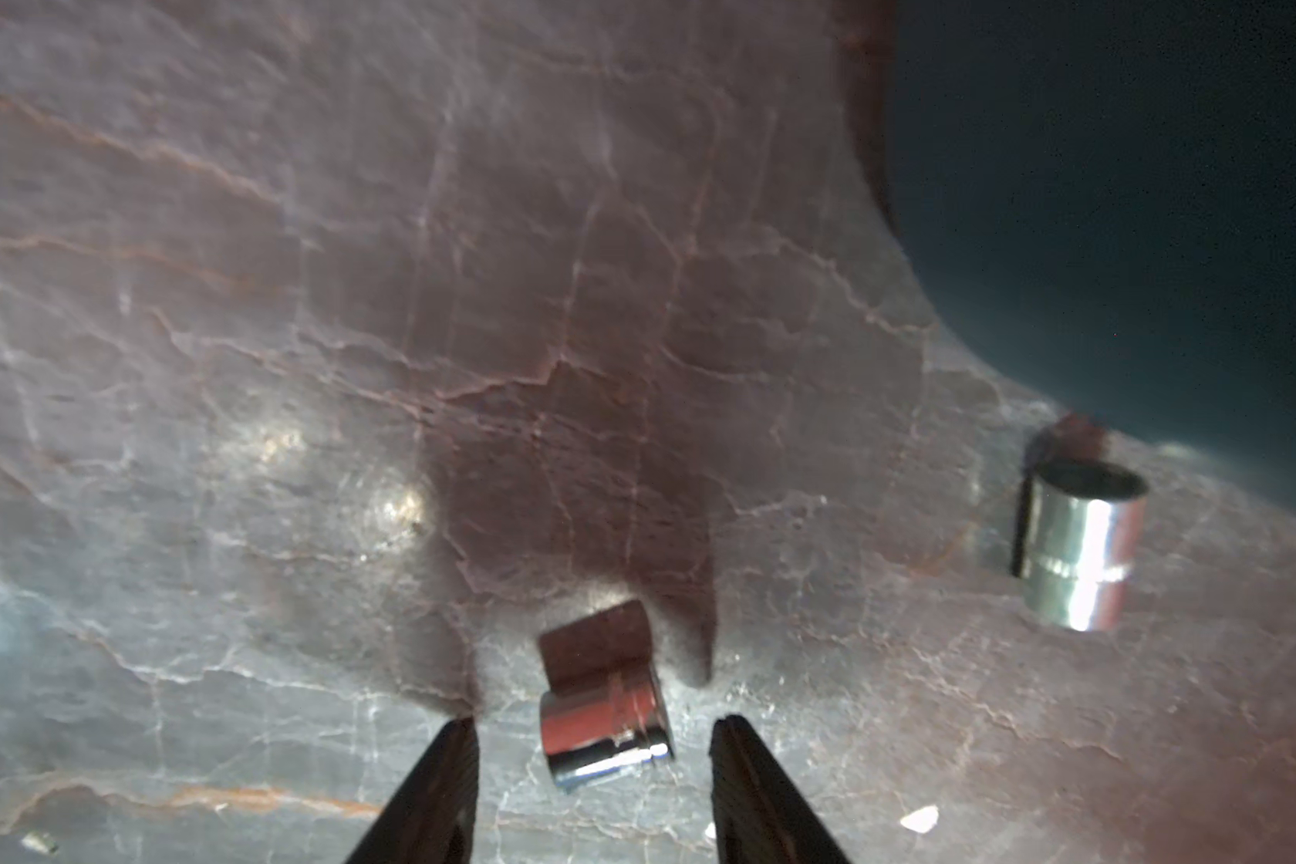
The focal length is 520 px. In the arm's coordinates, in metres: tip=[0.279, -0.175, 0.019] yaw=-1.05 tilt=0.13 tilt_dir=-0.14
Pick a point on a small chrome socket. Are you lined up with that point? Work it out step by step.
Small chrome socket: pixel (605, 715)
Spot straight below the gripper: (594, 743)
Offset right in the image: about 0.002 m
Offset up in the image: about 0.007 m
Image right, in the arm's axes = (cos(yaw), sin(yaw)) = (cos(-1.05), sin(-1.05)) = (0.498, -0.867)
Image up, in the arm's axes = (-sin(yaw), cos(yaw)) = (0.867, 0.498)
Move = offset right * image right + offset up * image up = 0.002 * (0.498, -0.867) + 0.007 * (0.867, 0.498) = (0.007, 0.002) m
New position = tip + move = (0.279, -0.175) + (0.007, 0.002) = (0.286, -0.173) m
Distance to move = sqrt(0.007^2 + 0.002^2) = 0.007 m
Lined up (within 0.02 m)? 0.007 < 0.02, so yes
